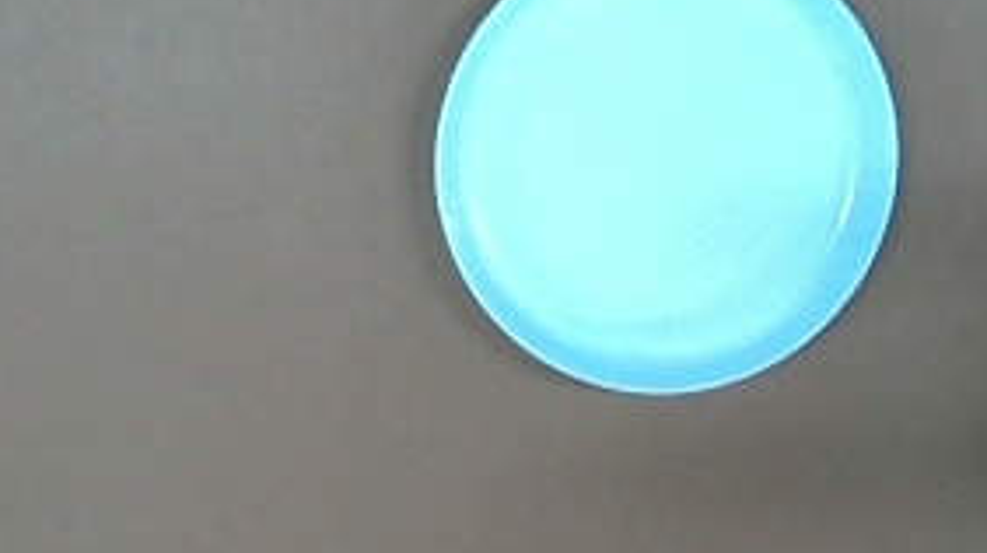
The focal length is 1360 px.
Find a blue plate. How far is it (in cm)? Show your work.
Location: (666, 138)
Edges: (439, 161), (894, 161)
Size in the image = 894 − 439 = 455 px
Actual size ≈ 18.5 cm
Depth = focal length × actual size / size in the image = 1360 × 18.5 / 455 = 55.3 cm
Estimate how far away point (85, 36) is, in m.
0.553
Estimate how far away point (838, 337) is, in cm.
58.2
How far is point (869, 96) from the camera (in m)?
0.543
